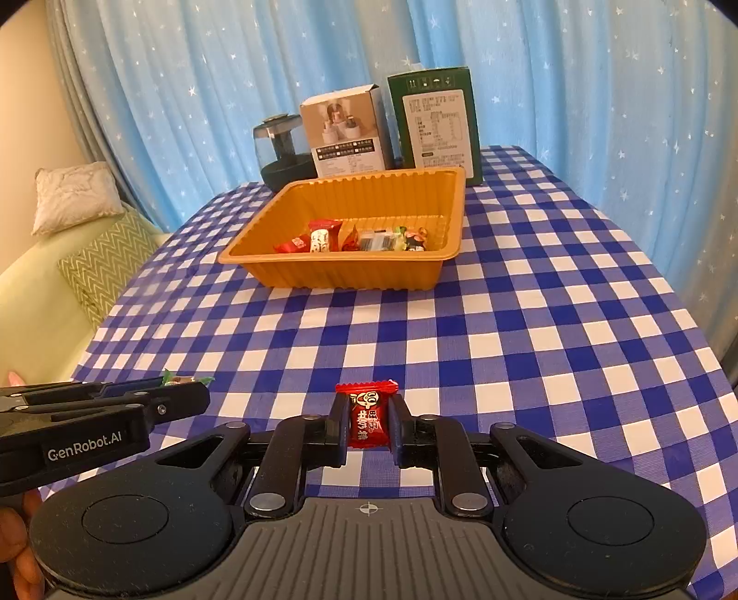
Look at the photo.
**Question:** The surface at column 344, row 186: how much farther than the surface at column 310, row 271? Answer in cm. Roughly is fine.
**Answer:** 11 centimetres.

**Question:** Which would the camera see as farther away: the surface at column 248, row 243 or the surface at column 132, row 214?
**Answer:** The surface at column 132, row 214.

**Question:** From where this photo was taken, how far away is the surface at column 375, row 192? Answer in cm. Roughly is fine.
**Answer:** 47 centimetres.

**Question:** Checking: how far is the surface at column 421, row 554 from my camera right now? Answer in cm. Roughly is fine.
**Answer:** 4 centimetres.

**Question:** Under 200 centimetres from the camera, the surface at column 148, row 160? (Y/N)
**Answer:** Y.

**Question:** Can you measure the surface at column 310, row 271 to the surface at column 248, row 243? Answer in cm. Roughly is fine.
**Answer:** 11 centimetres.

